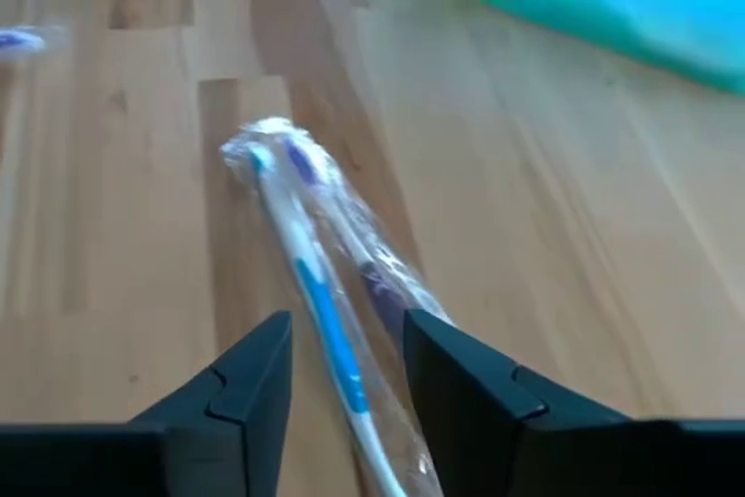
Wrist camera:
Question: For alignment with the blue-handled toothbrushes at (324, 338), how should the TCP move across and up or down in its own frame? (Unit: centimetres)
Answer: It's 0.6 centimetres left and 3.5 centimetres down in the gripper's frame.

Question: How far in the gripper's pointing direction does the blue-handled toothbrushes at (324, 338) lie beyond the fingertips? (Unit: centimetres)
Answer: Close to 5.0 centimetres.

